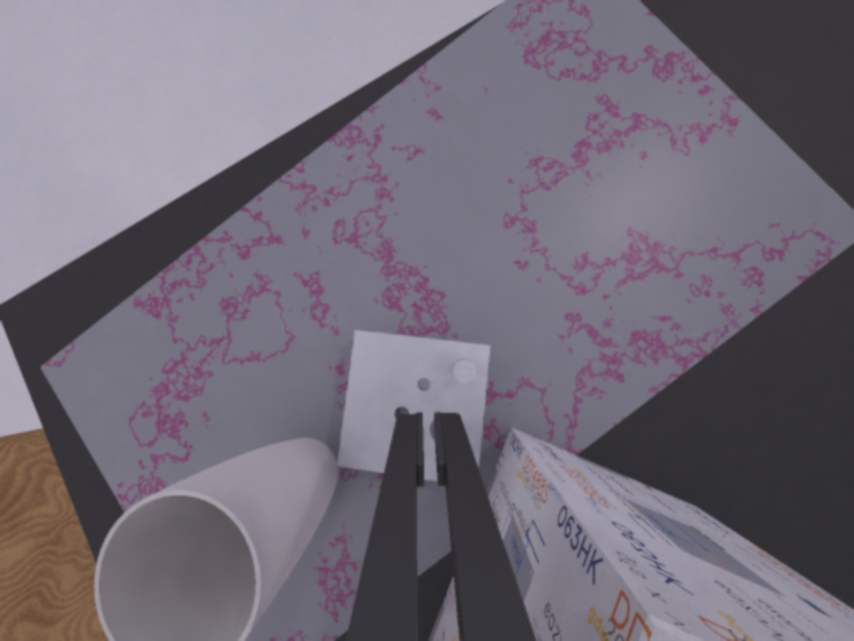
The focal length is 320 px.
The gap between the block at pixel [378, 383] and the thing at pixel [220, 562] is 0.005m.
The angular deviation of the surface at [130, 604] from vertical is 0 degrees.
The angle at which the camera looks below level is 83 degrees.
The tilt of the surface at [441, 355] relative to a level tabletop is 0 degrees.
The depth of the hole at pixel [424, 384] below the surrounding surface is 0.006m.
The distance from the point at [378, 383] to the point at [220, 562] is 0.097m.
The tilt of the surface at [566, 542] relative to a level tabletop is 90 degrees.
